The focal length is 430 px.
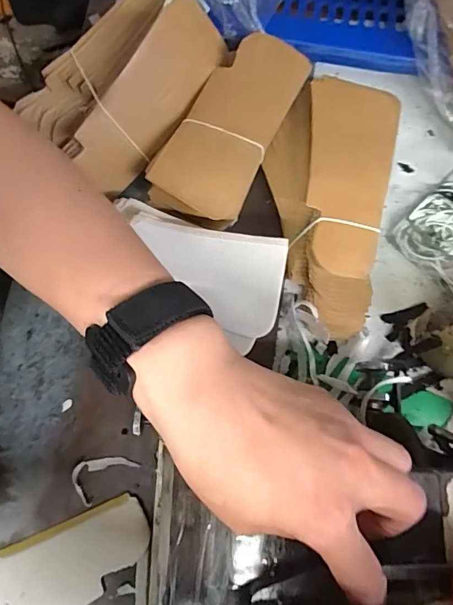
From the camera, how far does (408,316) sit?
1.338ft

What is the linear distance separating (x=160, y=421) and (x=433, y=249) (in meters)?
0.321

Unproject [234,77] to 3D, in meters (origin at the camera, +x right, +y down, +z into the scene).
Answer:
(0.007, -0.204, 0.385)

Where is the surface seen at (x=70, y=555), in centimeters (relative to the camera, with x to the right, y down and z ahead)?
(-12.7, 20.4, 35.6)

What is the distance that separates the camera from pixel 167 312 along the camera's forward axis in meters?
0.195

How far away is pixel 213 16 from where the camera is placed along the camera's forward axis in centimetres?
40.9

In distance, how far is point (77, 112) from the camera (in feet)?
1.301

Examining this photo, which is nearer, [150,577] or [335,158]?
[150,577]

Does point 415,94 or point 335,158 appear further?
point 415,94

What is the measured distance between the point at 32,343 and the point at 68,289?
0.220 m

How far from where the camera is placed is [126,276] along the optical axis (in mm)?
203

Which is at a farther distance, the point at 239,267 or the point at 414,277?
the point at 414,277

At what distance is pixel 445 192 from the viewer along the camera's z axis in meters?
0.424

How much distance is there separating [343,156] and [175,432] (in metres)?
0.300

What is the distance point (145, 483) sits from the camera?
37.1cm

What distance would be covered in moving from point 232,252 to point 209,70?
0.172m

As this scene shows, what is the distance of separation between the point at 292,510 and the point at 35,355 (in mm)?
295

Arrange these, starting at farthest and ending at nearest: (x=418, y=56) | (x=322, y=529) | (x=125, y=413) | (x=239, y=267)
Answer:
(x=418, y=56), (x=125, y=413), (x=239, y=267), (x=322, y=529)

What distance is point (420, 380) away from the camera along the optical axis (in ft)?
1.308

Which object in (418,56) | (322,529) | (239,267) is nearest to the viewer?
(322,529)

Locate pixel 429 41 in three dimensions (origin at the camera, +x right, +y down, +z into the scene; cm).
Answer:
(19.2, -24.8, 41.2)

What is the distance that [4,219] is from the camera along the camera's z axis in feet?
0.704

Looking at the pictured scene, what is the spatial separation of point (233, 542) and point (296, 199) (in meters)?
0.272
